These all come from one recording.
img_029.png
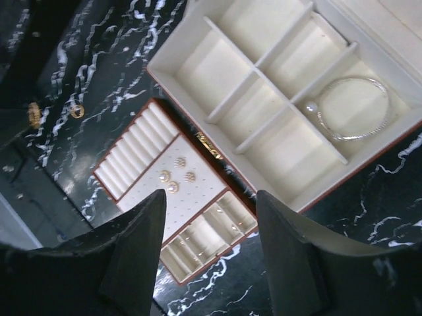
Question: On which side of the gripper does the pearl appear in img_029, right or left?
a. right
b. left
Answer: a

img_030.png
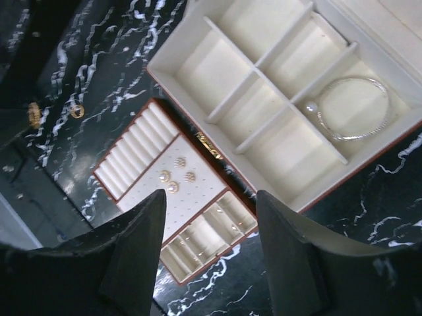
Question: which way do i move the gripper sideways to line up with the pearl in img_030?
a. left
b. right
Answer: b

